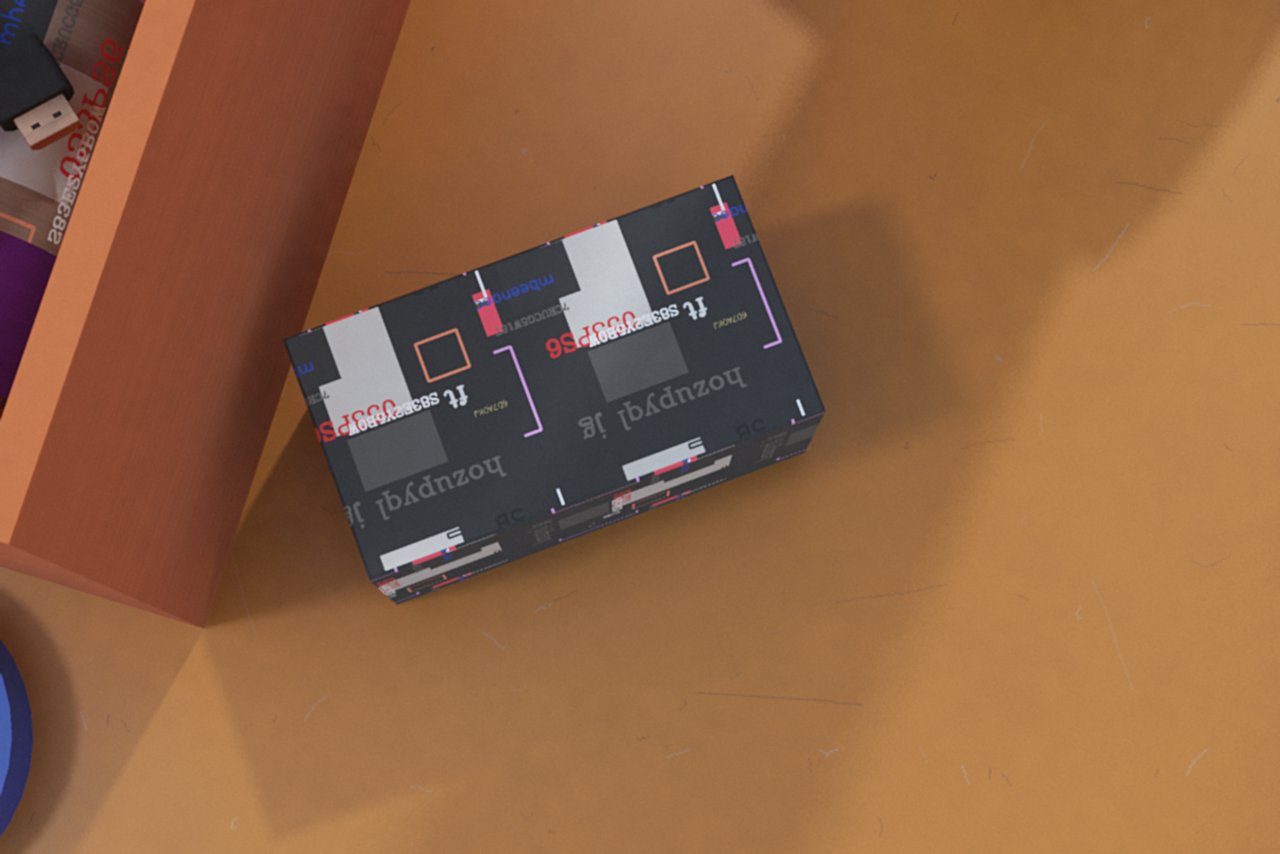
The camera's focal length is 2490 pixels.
The real-world distance between point (32, 469) and the box at (557, 391) is approximately 178mm.
The depth of point (45, 589) exceeds that of point (136, 455) by 139mm.
As for point (689, 385) and point (32, 469), the farther away is point (689, 385).
Point (1203, 330) and the plug at (34, 93) sit about 325mm from each other.
Point (966, 19) sits 715mm from the camera.
The distance from the camera to the box at (557, 391) is 622mm.
The z-distance from the camera to the plug at (34, 93) is 635mm.
